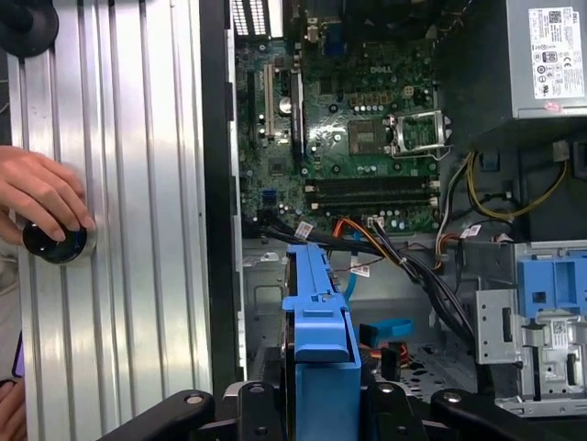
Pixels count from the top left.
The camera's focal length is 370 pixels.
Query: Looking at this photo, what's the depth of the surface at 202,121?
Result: approx. 0.286 m
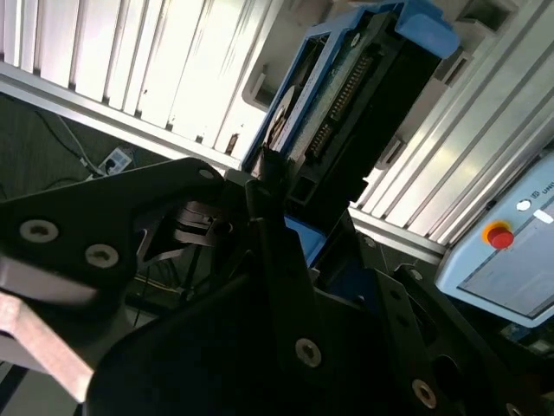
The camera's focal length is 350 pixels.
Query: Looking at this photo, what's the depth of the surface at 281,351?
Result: approx. 0.062 m
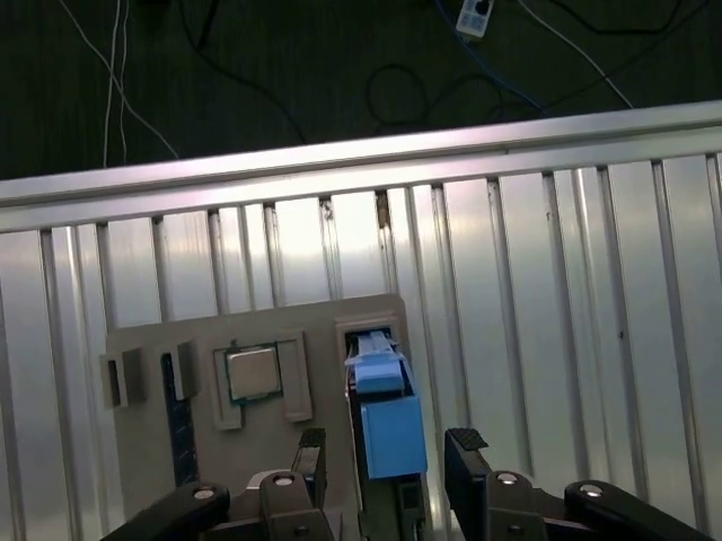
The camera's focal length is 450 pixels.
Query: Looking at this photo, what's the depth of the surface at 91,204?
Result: approx. 0.316 m
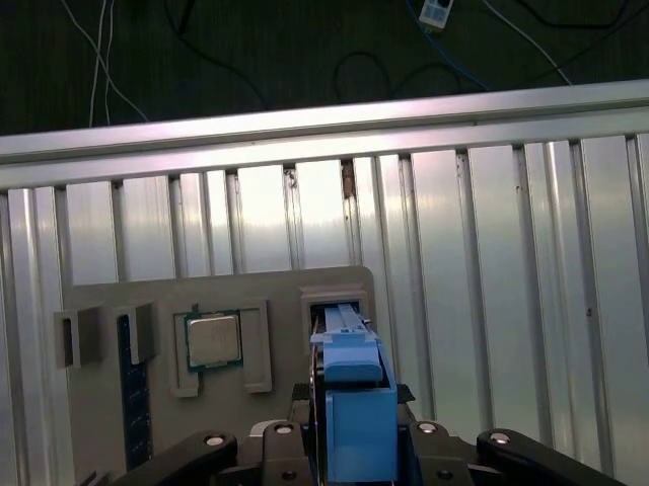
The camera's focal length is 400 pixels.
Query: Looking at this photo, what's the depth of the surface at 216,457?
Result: approx. 0.102 m
